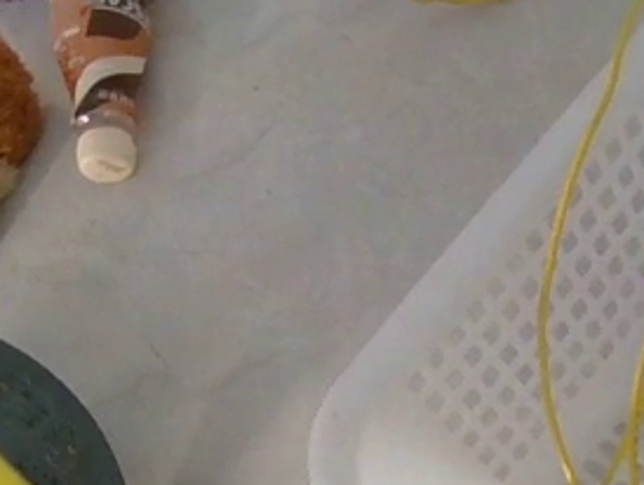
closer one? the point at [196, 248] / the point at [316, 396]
point at [316, 396]
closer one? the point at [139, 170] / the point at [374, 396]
point at [374, 396]
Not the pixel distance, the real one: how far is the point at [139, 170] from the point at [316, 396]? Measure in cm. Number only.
19.8
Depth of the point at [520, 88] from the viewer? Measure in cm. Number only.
46.7
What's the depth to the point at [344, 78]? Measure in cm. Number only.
52.0
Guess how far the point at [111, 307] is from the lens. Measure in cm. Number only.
50.6
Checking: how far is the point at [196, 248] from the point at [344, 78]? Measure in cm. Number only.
12.3
